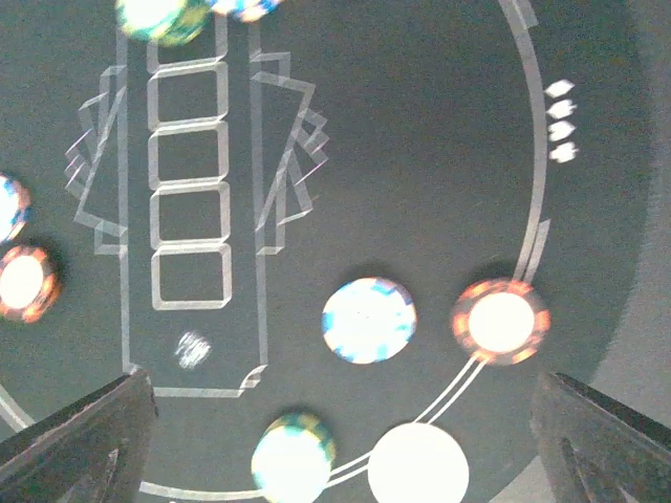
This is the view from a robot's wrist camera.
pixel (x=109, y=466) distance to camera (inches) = 3.2
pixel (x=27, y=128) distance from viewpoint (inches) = 10.3
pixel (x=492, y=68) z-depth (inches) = 8.3
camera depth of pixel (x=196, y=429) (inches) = 9.1
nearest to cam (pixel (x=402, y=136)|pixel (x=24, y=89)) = pixel (x=402, y=136)
